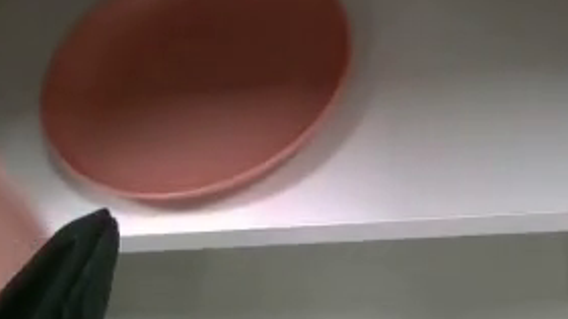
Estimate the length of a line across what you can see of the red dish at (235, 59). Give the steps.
True size ≈ 15.3 cm
Endpoints: (56, 150), (341, 7)
Apparent size = √((341 - 56)² + (150 - 7)²) = 319 px
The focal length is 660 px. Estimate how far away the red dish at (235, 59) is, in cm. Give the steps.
Distance = focal length · true size / apparent size = 660 · 15.3 / 319 = 31.7 cm
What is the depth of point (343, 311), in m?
0.560
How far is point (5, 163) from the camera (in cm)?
33.4
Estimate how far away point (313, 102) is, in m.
0.298
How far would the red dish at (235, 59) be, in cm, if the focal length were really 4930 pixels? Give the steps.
Distance = focal length · true size / apparent size = 4930 · 15.3 / 319 = 236.5 cm
